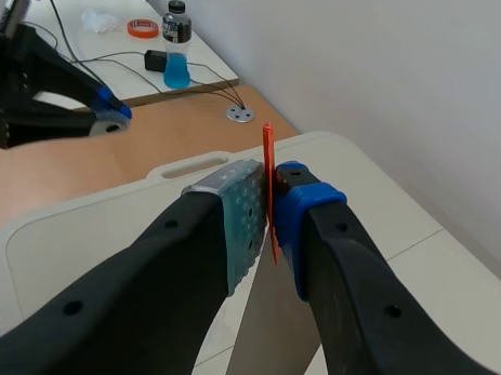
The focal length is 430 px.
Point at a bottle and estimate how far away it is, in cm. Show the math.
Pixel: (175, 22)
Edge pixels: (176, 0), (176, 89)
Size in the image = 89 - 0 = 89 px
Real size ≈ 22.8 cm
Depth = focal length * real size / size in the image = 430 * 22.8 / 89 = 110.2 cm
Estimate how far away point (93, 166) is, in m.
0.878
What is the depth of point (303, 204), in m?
0.102
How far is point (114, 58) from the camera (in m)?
1.162
